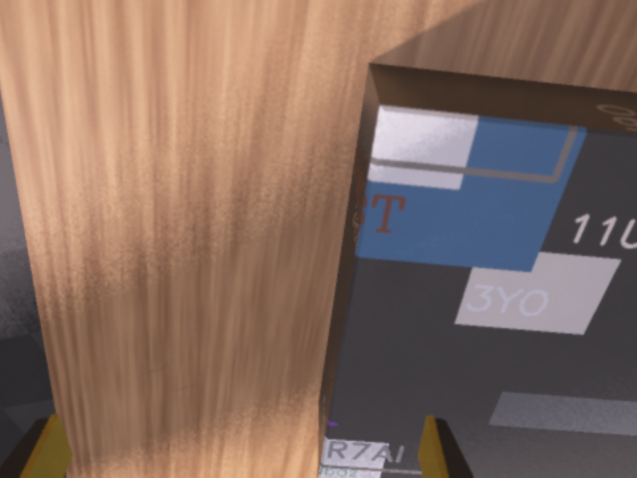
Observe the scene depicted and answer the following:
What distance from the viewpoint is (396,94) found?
0.343 feet

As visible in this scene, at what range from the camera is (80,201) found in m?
0.15

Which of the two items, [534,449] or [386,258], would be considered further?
[534,449]

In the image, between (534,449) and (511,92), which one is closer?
(511,92)

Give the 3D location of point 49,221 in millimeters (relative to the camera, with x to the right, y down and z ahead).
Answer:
(-79, -5, 152)

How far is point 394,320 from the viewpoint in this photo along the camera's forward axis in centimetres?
12.5

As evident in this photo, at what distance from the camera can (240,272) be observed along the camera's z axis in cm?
16.1

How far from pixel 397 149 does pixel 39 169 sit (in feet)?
0.33

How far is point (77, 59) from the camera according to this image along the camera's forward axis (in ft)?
0.42

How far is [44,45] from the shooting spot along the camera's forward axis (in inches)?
4.93

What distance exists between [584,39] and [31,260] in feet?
0.55

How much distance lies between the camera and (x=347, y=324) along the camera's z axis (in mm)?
126

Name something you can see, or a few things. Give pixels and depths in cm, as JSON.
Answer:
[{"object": "box", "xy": [542, 282], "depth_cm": 11.9}]

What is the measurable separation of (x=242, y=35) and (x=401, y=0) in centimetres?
3.8

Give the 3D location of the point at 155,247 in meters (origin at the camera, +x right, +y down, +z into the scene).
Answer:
(-0.049, 0.003, 0.156)

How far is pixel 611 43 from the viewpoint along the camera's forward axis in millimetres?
123

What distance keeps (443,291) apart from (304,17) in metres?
0.07
